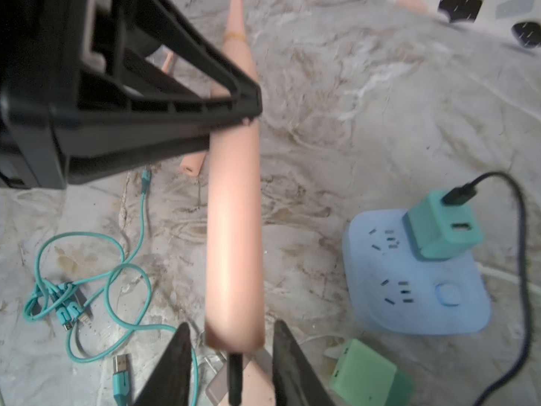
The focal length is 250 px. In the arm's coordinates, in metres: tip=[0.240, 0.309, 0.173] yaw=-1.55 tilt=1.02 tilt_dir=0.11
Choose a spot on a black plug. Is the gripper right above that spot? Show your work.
Black plug: at (234, 370)
Spot straight below the gripper: (236, 335)
Gap right in the image: about -0.001 m
Gap up in the image: about -0.010 m
Image right, in the arm's axes = (cos(yaw), sin(yaw)) = (cos(-1.55), sin(-1.55)) = (0.021, -1.000)
Image up, in the arm's axes = (-sin(yaw), cos(yaw)) = (1.000, 0.021)
Move = gap right * image right + gap up * image up = -0.001 * (0.021, -1.000) + (-0.010) * (1.000, 0.021) = (-0.010, 0.001) m
Target = tip + move = (0.240, 0.309) + (-0.010, 0.001) = (0.230, 0.310) m
Length of the move = sqrt((-0.010)^2 + 0.001^2) = 0.010 m
Lined up (within 0.02 m)? 0.010 < 0.02, so yes
